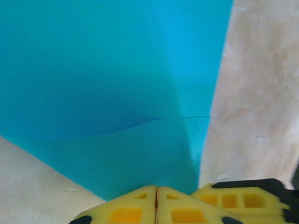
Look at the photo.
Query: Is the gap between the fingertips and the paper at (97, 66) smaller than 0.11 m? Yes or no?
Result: yes
